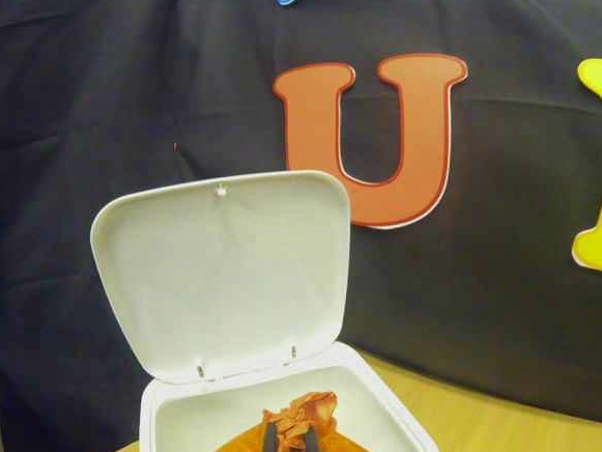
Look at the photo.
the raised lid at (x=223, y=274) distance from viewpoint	239 mm
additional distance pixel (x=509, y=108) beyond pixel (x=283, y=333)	63 mm
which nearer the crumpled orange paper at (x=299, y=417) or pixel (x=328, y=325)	The crumpled orange paper at (x=299, y=417)
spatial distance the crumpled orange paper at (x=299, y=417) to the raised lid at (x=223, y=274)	140 mm
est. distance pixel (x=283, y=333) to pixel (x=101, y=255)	169 mm
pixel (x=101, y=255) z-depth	195 mm
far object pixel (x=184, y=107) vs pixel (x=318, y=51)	Pixel (x=184, y=107)
